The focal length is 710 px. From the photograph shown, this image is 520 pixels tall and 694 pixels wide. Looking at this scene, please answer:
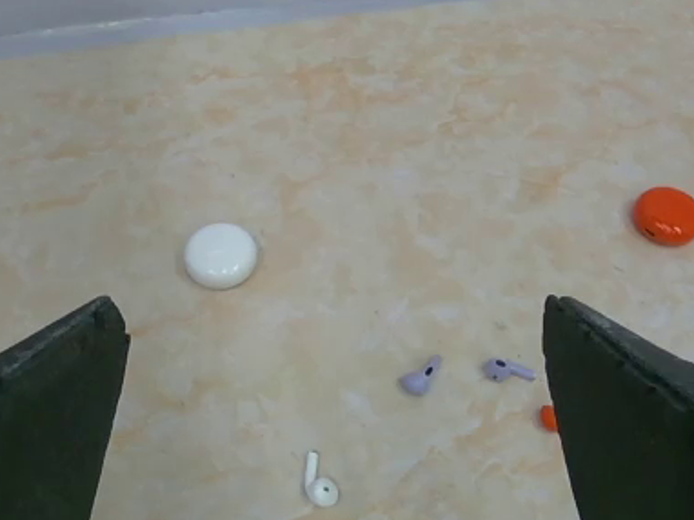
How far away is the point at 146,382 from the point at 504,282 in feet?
0.809

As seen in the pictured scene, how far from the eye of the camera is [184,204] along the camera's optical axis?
20.53 inches

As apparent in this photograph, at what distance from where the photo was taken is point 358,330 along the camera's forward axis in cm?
46.6

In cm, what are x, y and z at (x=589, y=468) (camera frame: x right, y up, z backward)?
(4.2, -3.6, -12.5)

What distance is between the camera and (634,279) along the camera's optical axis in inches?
19.90

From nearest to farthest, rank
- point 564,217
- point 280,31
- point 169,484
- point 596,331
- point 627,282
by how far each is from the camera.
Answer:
point 596,331
point 169,484
point 627,282
point 564,217
point 280,31

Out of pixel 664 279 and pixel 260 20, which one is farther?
pixel 260 20

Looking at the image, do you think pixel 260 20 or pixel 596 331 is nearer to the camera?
pixel 596 331

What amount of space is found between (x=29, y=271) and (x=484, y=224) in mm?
323

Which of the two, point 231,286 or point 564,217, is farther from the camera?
point 564,217

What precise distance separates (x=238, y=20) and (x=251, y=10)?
17 millimetres

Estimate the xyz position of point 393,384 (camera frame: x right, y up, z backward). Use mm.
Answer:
(28, -77, -445)

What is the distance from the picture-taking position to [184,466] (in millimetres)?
405

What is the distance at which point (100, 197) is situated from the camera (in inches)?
20.48

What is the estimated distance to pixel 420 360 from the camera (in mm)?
456

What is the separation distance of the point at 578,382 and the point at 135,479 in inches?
12.98

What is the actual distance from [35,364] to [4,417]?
0.013 metres

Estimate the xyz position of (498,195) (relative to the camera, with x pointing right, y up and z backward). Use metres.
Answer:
(0.116, 0.050, -0.546)

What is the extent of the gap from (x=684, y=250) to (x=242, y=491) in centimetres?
35.8

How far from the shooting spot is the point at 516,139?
0.586 metres

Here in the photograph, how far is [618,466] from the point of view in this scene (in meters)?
0.112

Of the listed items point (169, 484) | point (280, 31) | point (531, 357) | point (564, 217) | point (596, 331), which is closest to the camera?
point (596, 331)

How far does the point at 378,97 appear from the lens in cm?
60.7
